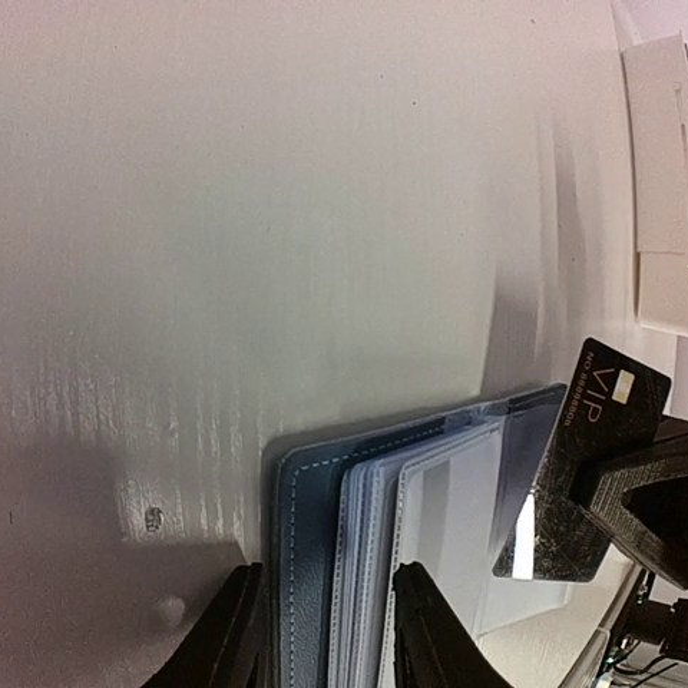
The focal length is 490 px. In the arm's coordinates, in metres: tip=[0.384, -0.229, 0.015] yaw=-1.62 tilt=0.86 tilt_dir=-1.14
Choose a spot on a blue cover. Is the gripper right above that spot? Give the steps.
Blue cover: pixel (306, 531)
Where the gripper would land: (296, 572)
Offset right in the picture ≈ 0.003 m
Offset up in the picture ≈ 0.009 m
Picture right, in the arm's axes = (cos(yaw), sin(yaw)) = (cos(-1.62), sin(-1.62)) = (-0.049, -0.999)
Picture up, in the arm's axes = (-sin(yaw), cos(yaw)) = (0.999, -0.049)
Move = offset right * picture right + offset up * picture up = 0.003 * (-0.049, -0.999) + 0.009 * (0.999, -0.049) = (0.009, -0.003) m
New position = tip + move = (0.384, -0.229) + (0.009, -0.003) = (0.393, -0.232) m
Distance to move = sqrt(0.009^2 + (-0.003)^2) = 0.009 m
Lined up (within 0.02 m)? 0.009 < 0.02, so yes
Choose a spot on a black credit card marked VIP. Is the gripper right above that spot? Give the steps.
Black credit card marked VIP: pixel (591, 453)
Where the gripper would land: (296, 572)
Offset right in the picture ≈ 0.105 m
Offset up in the picture ≈ 0.007 m
Picture right, in the arm's axes = (cos(yaw), sin(yaw)) = (cos(-1.62), sin(-1.62)) = (-0.049, -0.999)
Picture up, in the arm's axes = (-sin(yaw), cos(yaw)) = (0.999, -0.049)
Move = offset right * picture right + offset up * picture up = 0.105 * (-0.049, -0.999) + 0.007 * (0.999, -0.049) = (0.002, -0.105) m
New position = tip + move = (0.384, -0.229) + (0.002, -0.105) = (0.386, -0.334) m
Distance to move = sqrt(0.002^2 + (-0.105)^2) = 0.105 m
Lined up (within 0.02 m)? 0.105 >= 0.02, so no
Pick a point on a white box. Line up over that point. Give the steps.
White box: pixel (664, 172)
Where the gripper would land: (296, 572)
Offset right in the picture ≈ 0.349 m
Offset up in the picture ≈ 0.162 m
Picture right, in the arm's axes = (cos(yaw), sin(yaw)) = (cos(-1.62), sin(-1.62)) = (-0.049, -0.999)
Picture up, in the arm's axes = (-sin(yaw), cos(yaw)) = (0.999, -0.049)
Move = offset right * picture right + offset up * picture up = 0.349 * (-0.049, -0.999) + 0.162 * (0.999, -0.049) = (0.145, -0.357) m
New position = tip + move = (0.384, -0.229) + (0.145, -0.357) = (0.529, -0.586) m
Distance to move = sqrt(0.145^2 + (-0.357)^2) = 0.385 m
Already lined up (within 0.02 m)? 0.385 >= 0.02, so no
